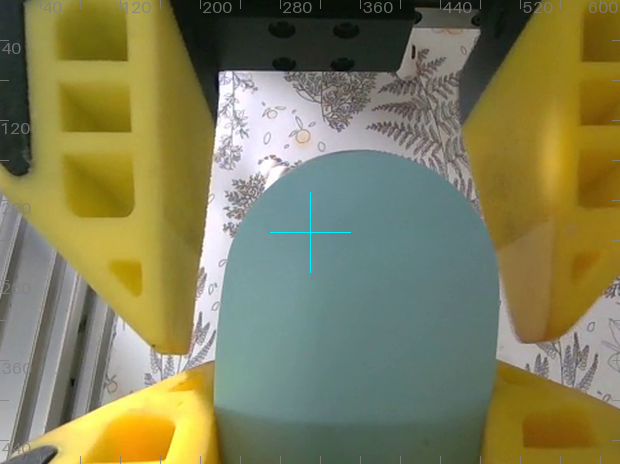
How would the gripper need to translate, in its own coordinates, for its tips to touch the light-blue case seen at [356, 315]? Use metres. right 0.001 meters; up 0.029 meters; back 0.015 meters
